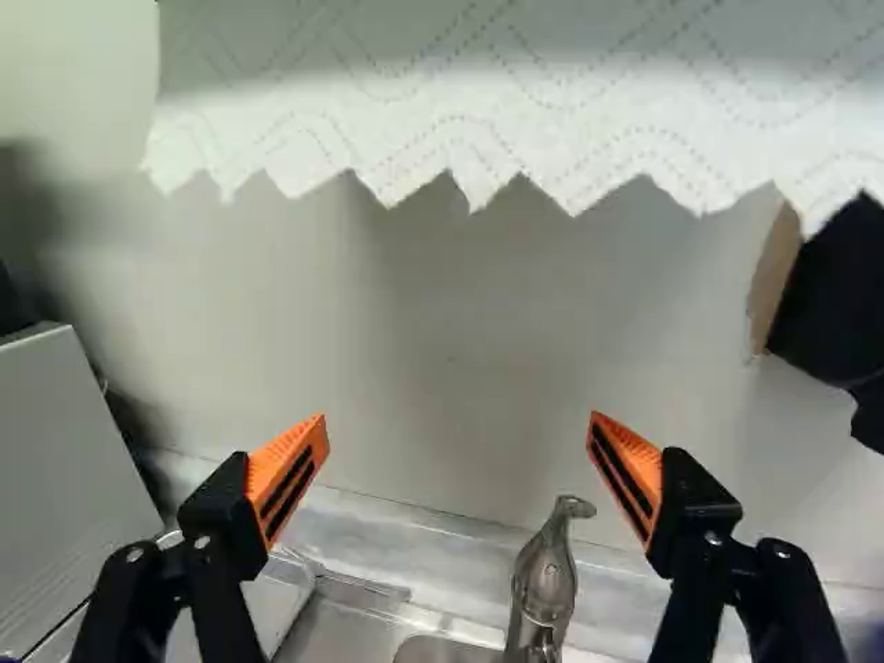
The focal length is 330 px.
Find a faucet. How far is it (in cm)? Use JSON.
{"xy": [544, 573], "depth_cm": 24.0}
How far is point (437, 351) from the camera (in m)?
0.316
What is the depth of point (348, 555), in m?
0.424
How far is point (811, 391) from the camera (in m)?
0.253
